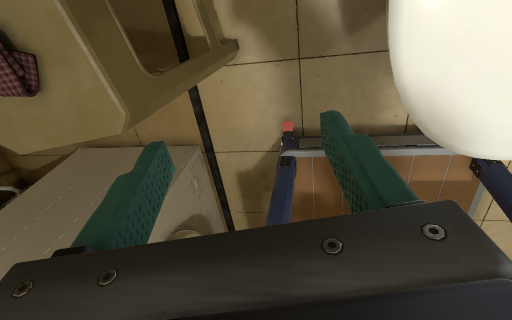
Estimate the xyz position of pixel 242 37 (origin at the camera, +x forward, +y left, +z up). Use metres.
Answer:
(0.782, 0.038, 0.347)

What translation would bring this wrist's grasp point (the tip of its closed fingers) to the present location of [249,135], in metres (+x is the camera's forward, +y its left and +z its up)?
(0.813, 0.016, 0.076)

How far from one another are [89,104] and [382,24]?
0.692m

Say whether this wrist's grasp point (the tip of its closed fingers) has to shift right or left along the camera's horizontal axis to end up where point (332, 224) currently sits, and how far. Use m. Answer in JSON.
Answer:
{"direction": "right", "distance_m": 0.024}

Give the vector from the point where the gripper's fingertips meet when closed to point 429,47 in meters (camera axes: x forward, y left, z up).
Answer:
(0.161, -0.203, 0.118)

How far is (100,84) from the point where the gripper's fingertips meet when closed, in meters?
0.311

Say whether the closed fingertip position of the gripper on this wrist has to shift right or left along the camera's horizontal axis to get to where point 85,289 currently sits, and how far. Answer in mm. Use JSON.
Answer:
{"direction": "left", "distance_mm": 31}

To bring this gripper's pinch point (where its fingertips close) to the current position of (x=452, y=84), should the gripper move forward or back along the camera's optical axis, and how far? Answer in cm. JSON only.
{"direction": "forward", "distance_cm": 17.8}

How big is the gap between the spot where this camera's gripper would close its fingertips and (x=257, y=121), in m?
0.785

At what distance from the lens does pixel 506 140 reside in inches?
14.10

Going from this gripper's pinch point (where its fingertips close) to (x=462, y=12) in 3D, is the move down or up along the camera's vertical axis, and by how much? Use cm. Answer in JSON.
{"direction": "up", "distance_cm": 14.4}

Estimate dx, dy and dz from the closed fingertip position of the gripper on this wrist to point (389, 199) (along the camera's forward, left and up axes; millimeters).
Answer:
(-69, -47, -22)

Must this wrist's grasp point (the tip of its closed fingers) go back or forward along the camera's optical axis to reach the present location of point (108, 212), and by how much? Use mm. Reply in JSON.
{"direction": "back", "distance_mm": 49}

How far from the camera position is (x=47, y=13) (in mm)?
327

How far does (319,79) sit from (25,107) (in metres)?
0.682

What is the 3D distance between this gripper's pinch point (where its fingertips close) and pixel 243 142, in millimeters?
837

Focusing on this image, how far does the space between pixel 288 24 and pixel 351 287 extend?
79.5cm

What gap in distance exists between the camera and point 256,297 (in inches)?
2.05

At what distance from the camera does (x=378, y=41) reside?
2.383ft

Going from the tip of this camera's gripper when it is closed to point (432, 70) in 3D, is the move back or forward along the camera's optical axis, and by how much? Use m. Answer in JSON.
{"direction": "forward", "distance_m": 0.174}
